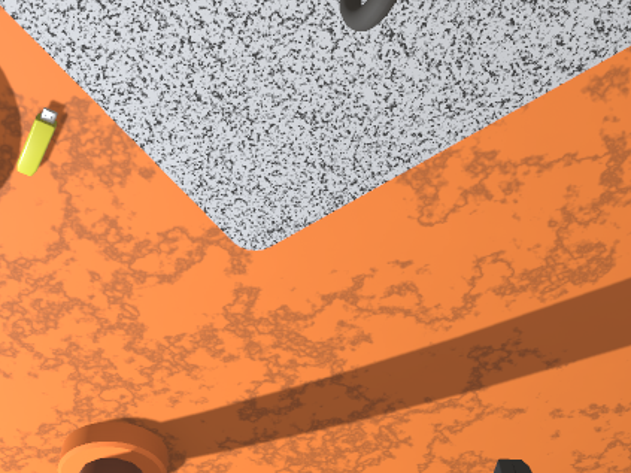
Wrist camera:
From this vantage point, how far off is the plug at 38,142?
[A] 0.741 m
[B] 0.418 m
[B] 0.418 m
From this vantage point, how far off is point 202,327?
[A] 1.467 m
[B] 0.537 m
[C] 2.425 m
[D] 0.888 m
[B] 0.537 m
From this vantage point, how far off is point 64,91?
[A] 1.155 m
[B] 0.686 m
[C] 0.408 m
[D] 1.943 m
[C] 0.408 m
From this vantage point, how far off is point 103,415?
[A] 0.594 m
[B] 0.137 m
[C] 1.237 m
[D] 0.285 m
[A] 0.594 m
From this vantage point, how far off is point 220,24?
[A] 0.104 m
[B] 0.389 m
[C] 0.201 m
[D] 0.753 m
[B] 0.389 m
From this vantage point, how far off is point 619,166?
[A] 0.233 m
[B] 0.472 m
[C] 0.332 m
[B] 0.472 m
